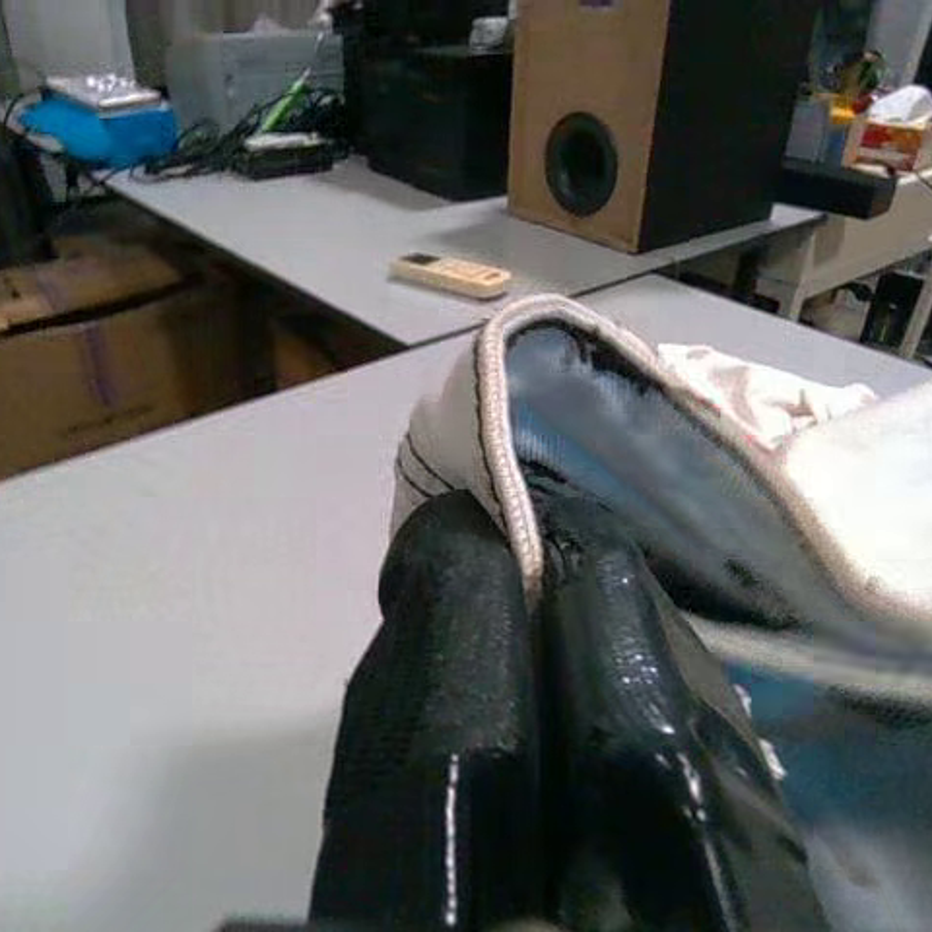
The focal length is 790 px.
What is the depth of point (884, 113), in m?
1.158
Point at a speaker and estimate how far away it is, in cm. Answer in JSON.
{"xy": [655, 105], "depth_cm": 77.8}
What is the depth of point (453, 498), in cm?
8.4
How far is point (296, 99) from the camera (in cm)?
118.4
